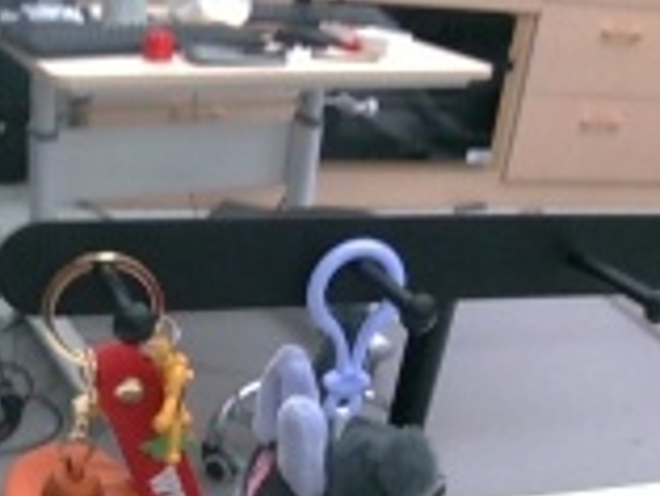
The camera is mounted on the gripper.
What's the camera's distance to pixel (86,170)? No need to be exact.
Depth: 6 feet.
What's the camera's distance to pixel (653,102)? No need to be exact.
Depth: 10 feet.
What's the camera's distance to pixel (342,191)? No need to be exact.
Depth: 9 feet.
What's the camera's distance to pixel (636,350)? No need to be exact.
Depth: 7 feet.
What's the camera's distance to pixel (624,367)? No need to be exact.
Depth: 7 feet.
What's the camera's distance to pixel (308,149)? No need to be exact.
Depth: 6 feet.
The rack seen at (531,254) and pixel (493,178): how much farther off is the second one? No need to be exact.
Around 9 feet, I think.
